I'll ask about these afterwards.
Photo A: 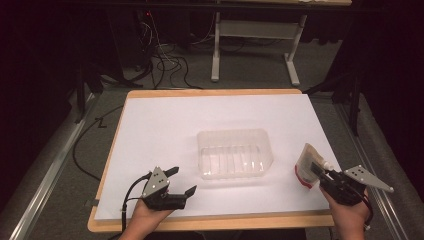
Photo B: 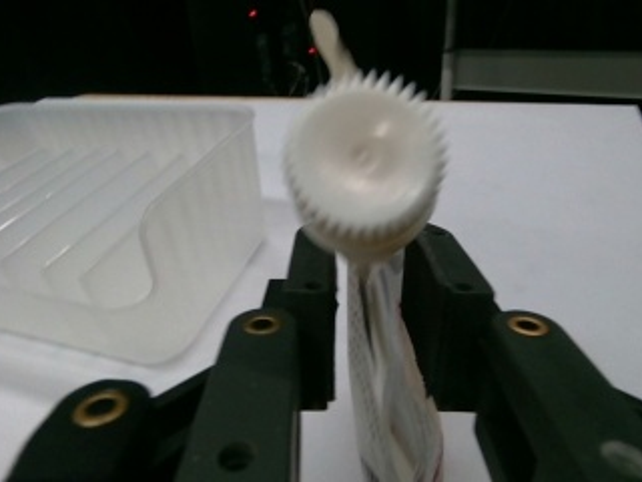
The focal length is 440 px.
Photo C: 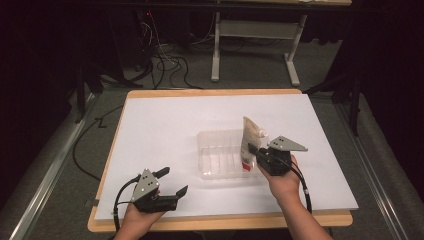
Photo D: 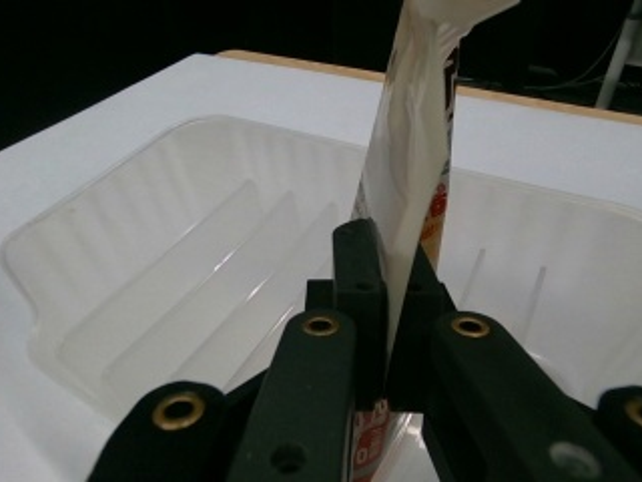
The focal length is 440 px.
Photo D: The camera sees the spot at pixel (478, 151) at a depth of 0.344 m.
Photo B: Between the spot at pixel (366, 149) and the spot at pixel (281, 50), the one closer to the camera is the spot at pixel (366, 149).
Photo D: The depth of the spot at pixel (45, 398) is 0.227 m.
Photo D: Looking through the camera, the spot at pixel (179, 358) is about 0.208 m away.
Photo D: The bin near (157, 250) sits 0.232 m from the camera.
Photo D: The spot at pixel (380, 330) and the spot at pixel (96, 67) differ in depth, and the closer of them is the spot at pixel (380, 330).
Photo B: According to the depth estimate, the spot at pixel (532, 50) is 1.413 m from the camera.
